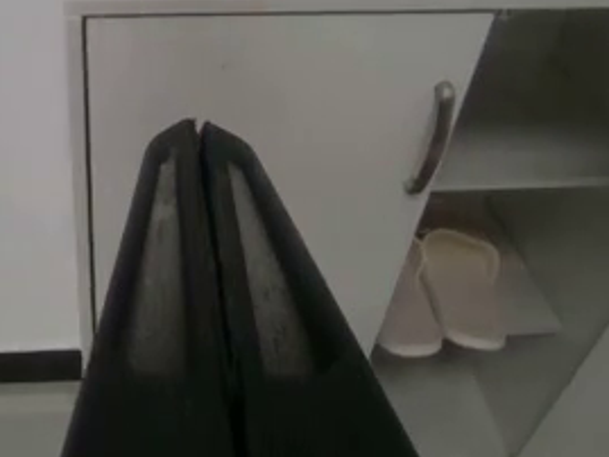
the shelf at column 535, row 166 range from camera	30.6 inches.
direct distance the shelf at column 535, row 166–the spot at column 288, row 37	14.9 inches.
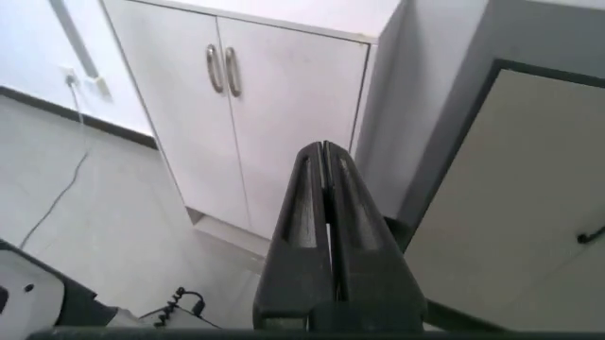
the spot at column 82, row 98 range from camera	58.1 inches.
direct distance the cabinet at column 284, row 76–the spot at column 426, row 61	15.8 inches.
